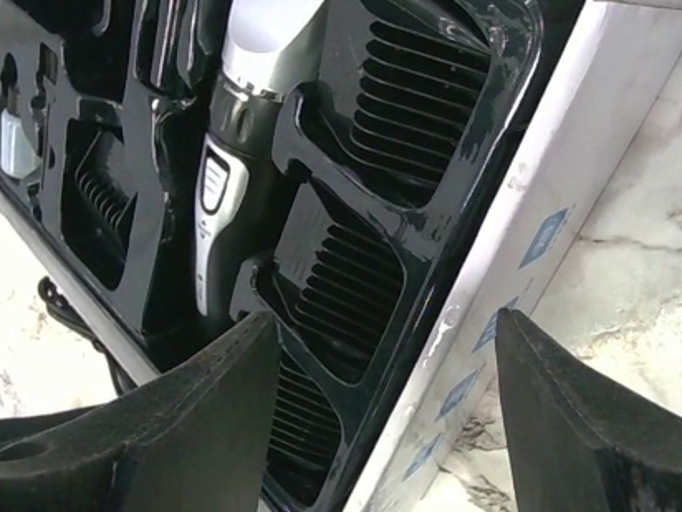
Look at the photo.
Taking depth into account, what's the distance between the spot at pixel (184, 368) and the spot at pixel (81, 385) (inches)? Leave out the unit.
15.8
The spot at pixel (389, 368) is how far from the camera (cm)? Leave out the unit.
17.9
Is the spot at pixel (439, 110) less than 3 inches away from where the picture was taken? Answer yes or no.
No.
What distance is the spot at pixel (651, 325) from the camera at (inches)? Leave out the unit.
7.0
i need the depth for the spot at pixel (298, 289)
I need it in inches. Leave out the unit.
8.2
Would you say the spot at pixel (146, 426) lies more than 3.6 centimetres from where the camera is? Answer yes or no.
Yes.
